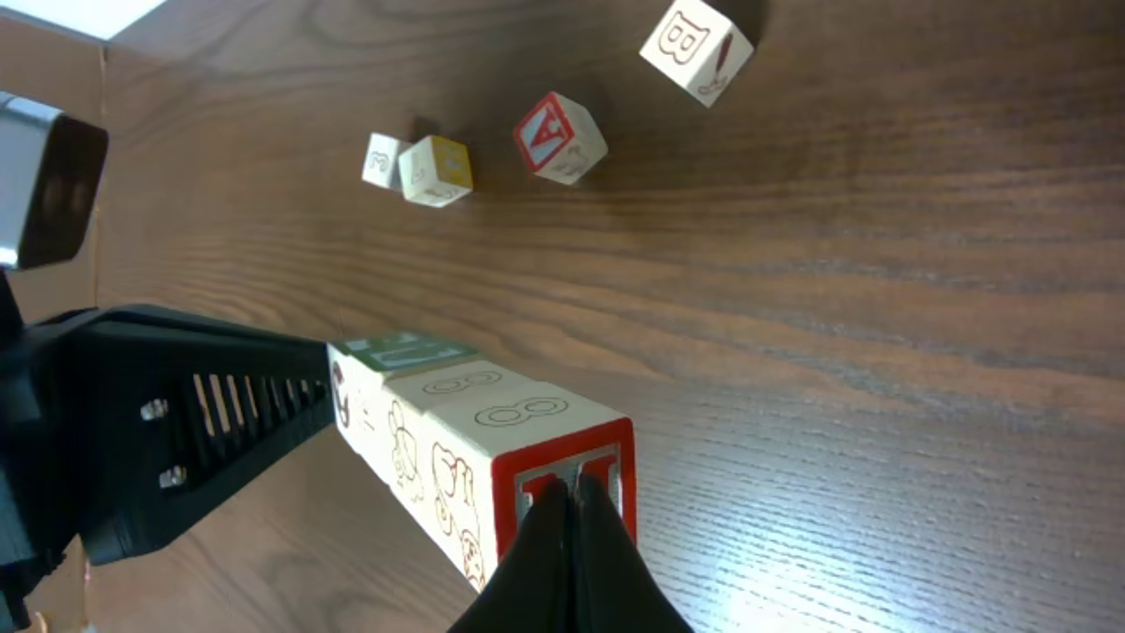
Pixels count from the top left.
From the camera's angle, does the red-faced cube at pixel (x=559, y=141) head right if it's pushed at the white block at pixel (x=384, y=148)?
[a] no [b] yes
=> a
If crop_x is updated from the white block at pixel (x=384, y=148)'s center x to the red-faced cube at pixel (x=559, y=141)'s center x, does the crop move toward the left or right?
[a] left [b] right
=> b
